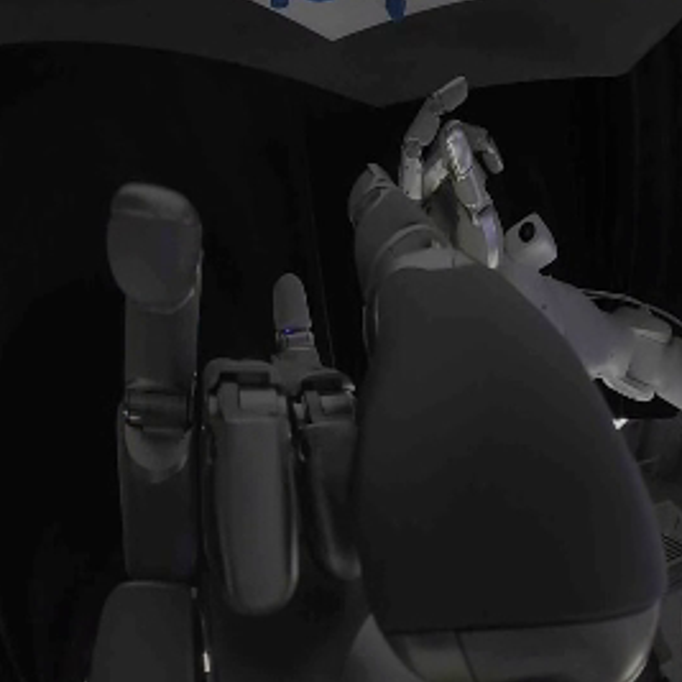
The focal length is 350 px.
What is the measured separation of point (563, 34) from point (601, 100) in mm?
1021

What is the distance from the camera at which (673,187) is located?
0.917 m

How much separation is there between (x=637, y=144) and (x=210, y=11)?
1.525 meters

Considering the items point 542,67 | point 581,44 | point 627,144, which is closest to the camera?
point 581,44

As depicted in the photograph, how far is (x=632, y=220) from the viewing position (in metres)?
1.028

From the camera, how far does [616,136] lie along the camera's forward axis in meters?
0.978

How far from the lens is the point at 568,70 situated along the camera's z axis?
502mm

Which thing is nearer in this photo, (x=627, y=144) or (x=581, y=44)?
(x=581, y=44)

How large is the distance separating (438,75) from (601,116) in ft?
3.181

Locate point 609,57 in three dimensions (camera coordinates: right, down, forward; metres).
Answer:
(0.464, -0.404, 0.400)

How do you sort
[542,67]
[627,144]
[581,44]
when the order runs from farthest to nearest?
[627,144] → [542,67] → [581,44]

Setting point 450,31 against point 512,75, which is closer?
point 450,31

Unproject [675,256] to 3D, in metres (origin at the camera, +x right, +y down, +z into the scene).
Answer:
(1.371, -0.272, 0.962)

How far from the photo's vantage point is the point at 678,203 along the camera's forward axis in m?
0.919

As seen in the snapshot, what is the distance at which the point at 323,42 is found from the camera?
39.5 centimetres

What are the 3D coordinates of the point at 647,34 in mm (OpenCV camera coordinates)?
(434, -359, 285)

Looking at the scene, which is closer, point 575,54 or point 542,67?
point 575,54

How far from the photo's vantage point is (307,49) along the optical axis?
416 mm

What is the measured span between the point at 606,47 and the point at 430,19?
0.320 m

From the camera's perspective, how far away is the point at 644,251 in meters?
1.027

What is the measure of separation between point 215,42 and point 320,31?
129 millimetres

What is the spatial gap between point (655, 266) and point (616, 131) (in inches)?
18.90

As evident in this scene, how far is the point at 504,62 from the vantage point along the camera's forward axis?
19.79 inches
